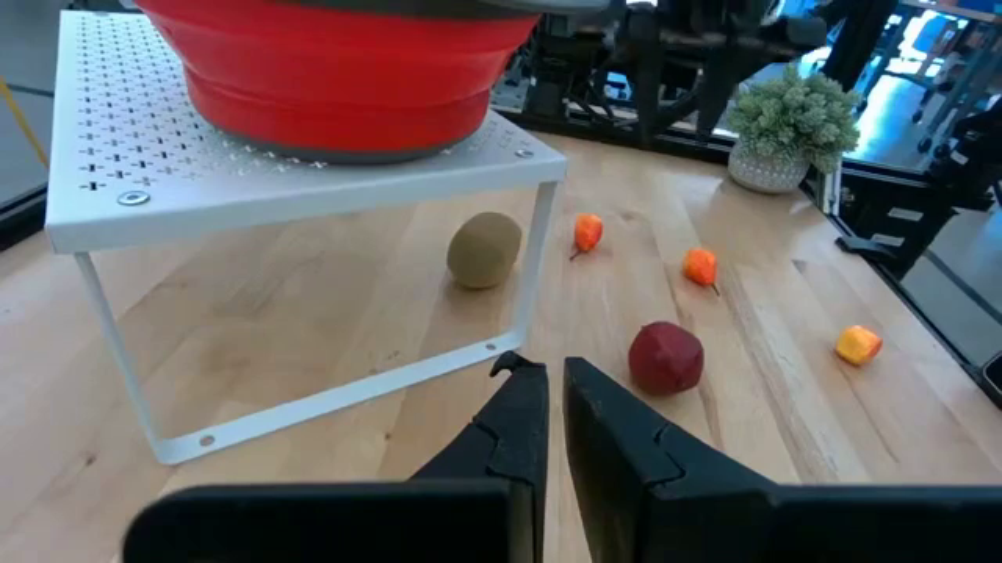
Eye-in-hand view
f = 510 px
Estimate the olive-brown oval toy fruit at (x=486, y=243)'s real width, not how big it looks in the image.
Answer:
Probably around 0.048 m.
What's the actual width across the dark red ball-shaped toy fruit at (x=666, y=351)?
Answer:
Just about 0.045 m.
